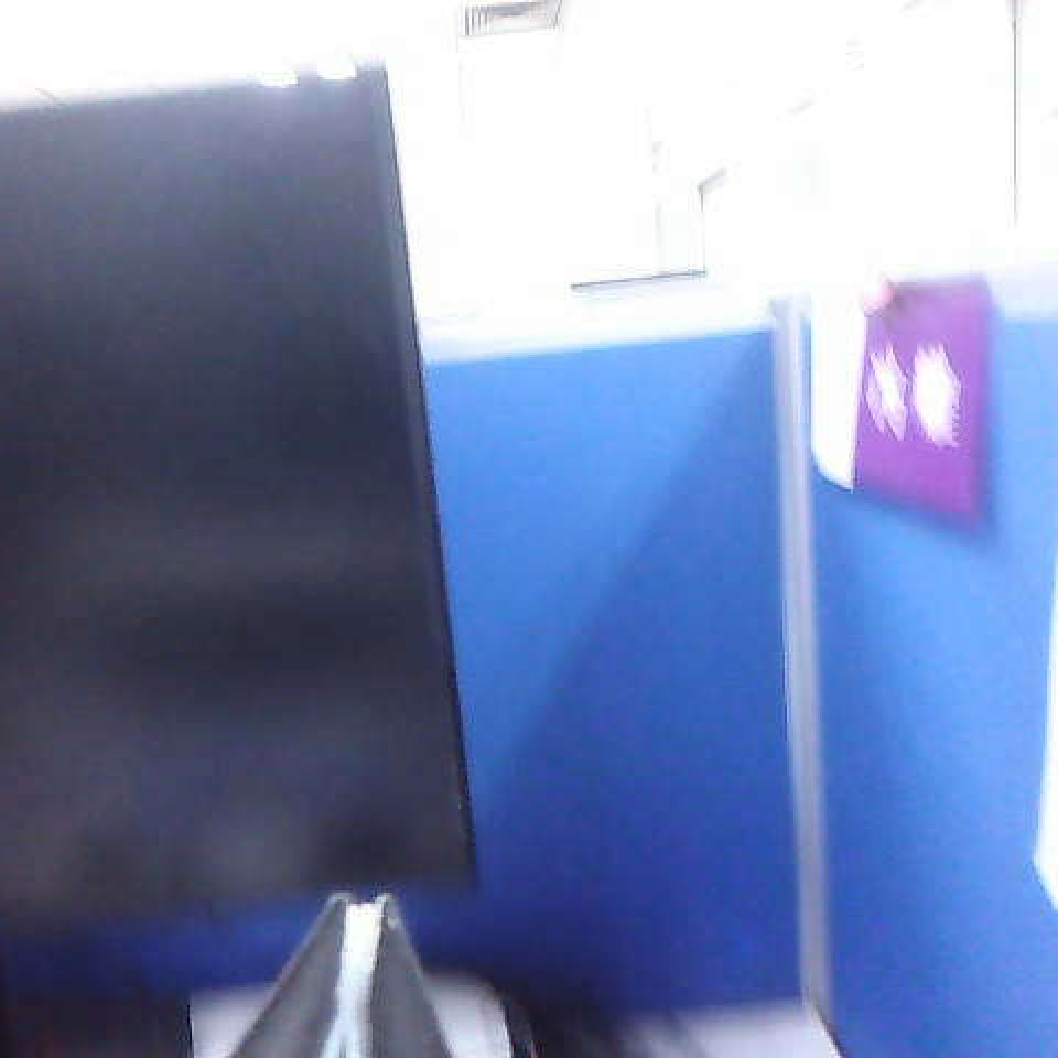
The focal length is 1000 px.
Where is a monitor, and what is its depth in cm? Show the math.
Position in the image: (91, 505)
Endpoints: (37, 107), (109, 910)
Span in the image = sqrt((109 - 37)^2 + (910 - 107)^2) = 806 px
True span ≈ 36.3 cm
Distance = focal length * true span / span in the image = 1000 * 36.3 / 806 = 45.0 cm
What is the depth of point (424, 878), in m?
0.48
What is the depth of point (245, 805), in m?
0.47
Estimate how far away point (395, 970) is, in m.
0.08
